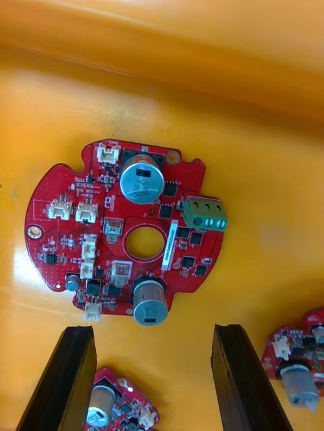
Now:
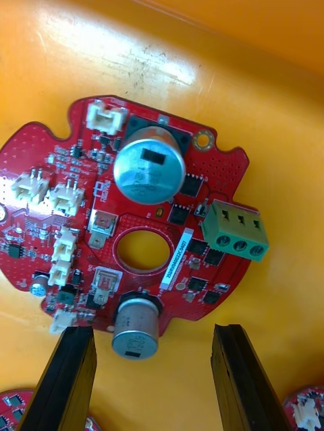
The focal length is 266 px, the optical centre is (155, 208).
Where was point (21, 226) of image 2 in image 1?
[54, 239]
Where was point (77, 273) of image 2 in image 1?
[99, 268]
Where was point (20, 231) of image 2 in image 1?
[54, 243]
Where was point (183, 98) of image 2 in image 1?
[155, 131]
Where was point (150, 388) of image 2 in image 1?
[168, 348]
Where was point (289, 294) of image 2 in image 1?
[259, 260]
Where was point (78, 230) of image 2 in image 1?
[96, 235]
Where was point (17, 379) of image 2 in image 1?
hidden
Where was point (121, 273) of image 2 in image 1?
[131, 262]
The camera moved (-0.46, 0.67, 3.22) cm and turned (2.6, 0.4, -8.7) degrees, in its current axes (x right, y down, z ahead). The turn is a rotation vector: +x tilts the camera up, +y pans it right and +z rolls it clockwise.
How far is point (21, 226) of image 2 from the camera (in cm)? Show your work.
Match in image 1: (54, 239)
Lens distortion: small
Corrected for the turn = (54, 239) rotated by (-2.6, -0.4, 8.7) degrees = (47, 235)
Parallax in x = 47 − 21 = 26 px
Pixels from centre = 47 − 155 = -108 px
Depth = (focal length × move right − pixels from centre × move ahead) ÷ parallax = (266 × (-0.46) − (-108) × 3.22) ÷ 26 = (-122.36 − (-347.76)) ÷ 26 = 225.4 ÷ 26 = 8.7 cm
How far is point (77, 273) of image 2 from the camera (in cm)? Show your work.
Match in image 1: (99, 268)
Lens distortion: small
Corrected for the turn = (99, 268) rotated by (-2.6, -0.4, 8.7) degrees = (87, 271)
Parallax in x = 87 − 77 = 10 px
Pixels from centre = 87 − 155 = -68 px
Depth = (focal length × move right − pixels from centre × move ahead) ÷ parallax = (266 × (-0.46) − (-68) × 3.22) ÷ 10 = (-122.36 − (-218.96)) ÷ 10 = 96.6 ÷ 10 = 9.7 cm
